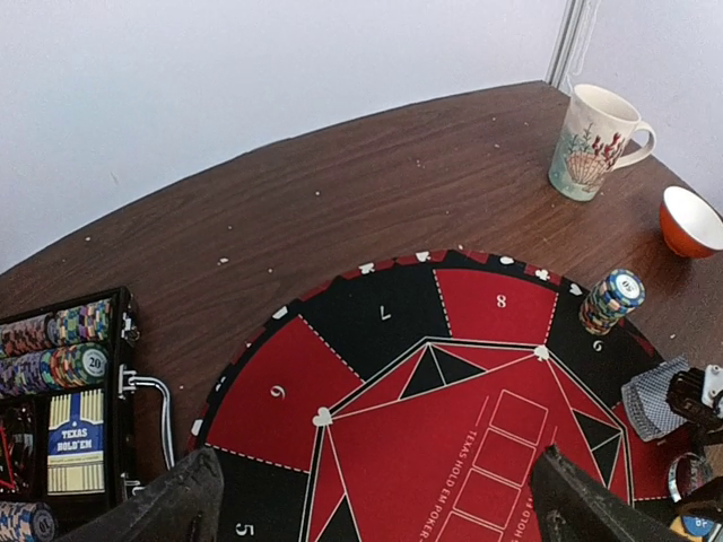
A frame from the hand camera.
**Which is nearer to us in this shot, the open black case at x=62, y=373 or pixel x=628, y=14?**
the open black case at x=62, y=373

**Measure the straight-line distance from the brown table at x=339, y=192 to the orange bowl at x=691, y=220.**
49.9 cm

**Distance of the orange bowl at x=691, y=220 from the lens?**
40.9 cm

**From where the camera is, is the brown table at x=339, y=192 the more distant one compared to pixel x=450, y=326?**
yes

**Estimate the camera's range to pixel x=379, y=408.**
29.3 cm

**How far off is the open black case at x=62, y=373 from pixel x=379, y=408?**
28.3 cm

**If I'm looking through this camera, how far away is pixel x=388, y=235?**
40.5 cm

